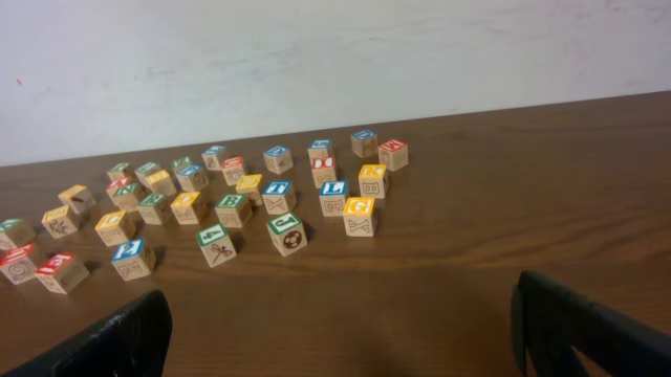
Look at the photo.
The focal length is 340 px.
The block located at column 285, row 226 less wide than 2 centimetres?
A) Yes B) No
B)
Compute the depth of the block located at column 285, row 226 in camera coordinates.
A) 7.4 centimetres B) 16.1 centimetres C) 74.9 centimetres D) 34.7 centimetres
D)
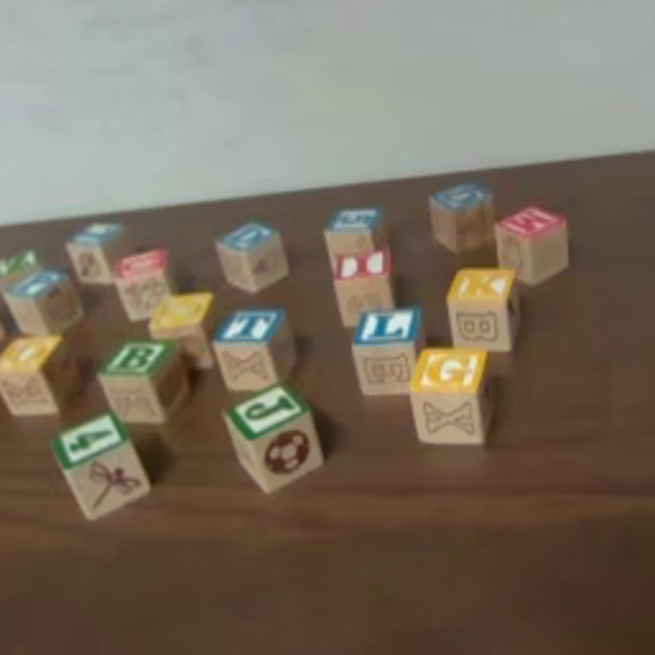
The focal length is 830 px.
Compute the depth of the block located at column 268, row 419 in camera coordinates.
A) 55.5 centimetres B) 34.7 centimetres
B)
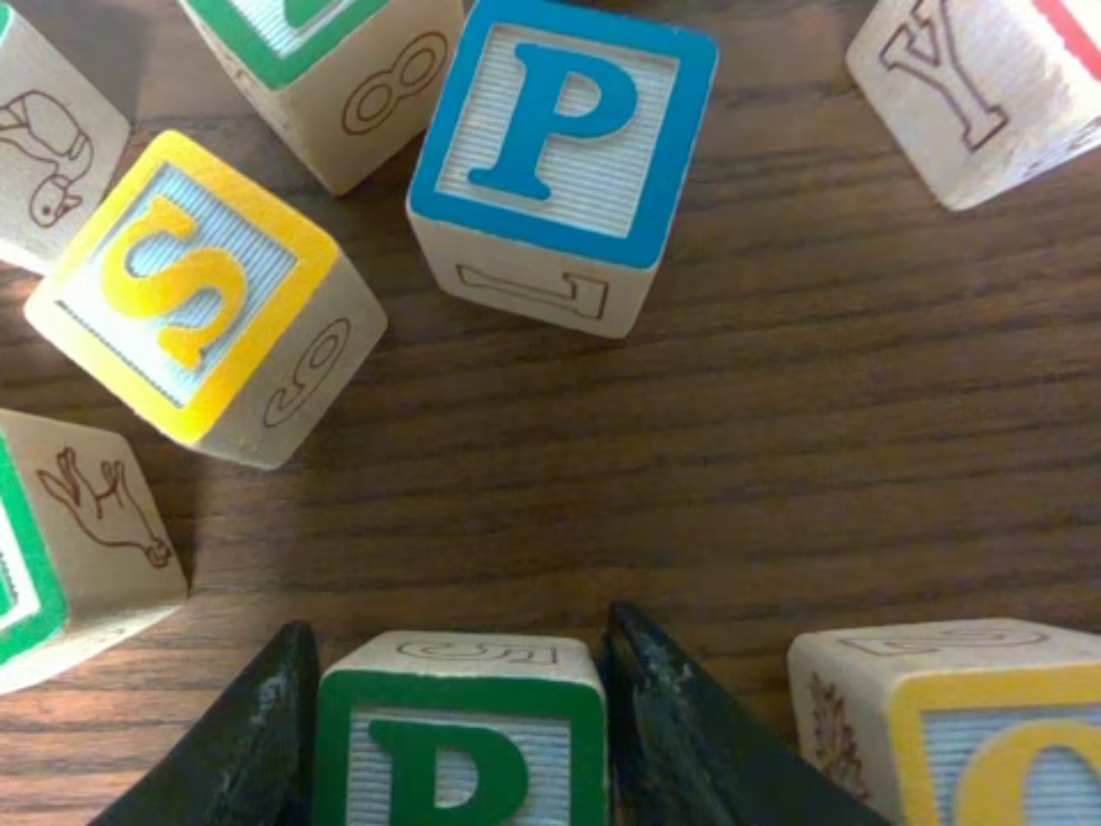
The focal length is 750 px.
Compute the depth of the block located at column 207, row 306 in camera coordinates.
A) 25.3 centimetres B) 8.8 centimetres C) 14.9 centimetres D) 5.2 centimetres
B)
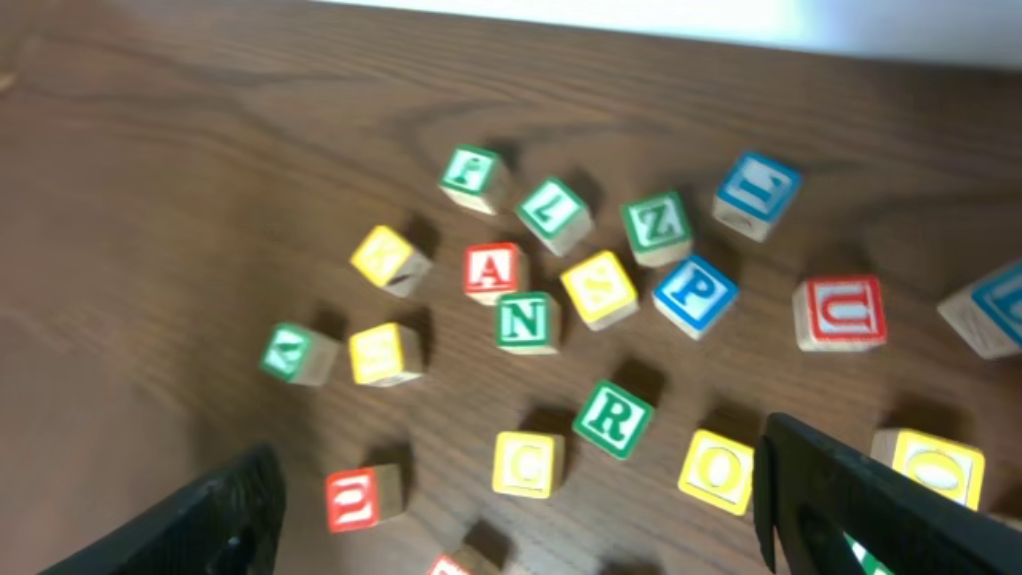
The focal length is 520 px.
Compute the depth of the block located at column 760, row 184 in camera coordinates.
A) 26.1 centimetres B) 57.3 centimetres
A)
